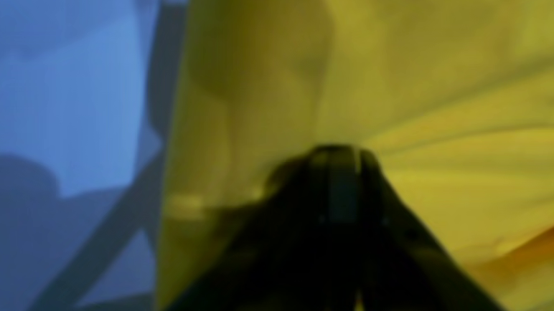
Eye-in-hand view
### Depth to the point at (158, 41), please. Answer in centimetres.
9.7 centimetres

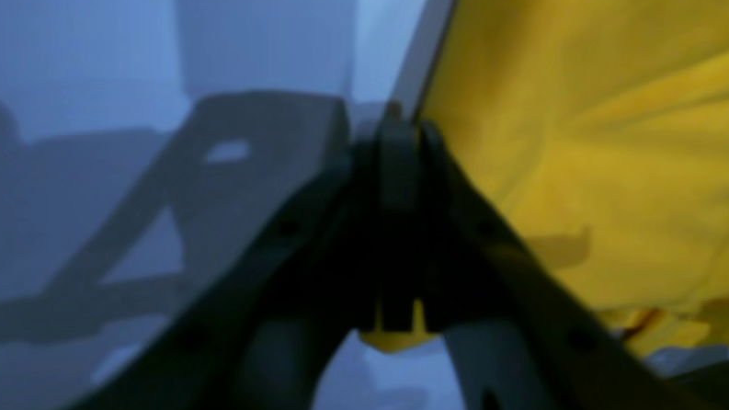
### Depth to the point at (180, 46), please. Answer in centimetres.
11.1 centimetres

